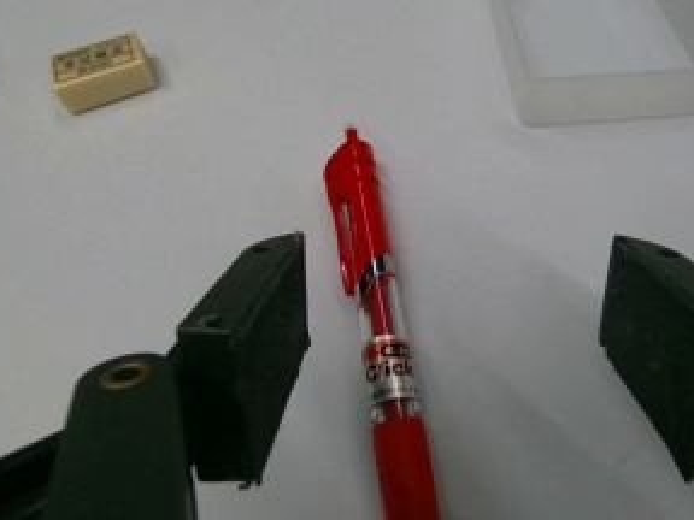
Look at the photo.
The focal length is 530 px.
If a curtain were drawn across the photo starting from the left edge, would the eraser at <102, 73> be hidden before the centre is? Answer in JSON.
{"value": "yes"}
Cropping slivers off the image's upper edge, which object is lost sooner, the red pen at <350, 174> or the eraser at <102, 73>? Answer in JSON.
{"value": "the eraser"}
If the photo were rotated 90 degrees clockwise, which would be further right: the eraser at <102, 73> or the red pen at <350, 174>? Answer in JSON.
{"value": "the eraser"}
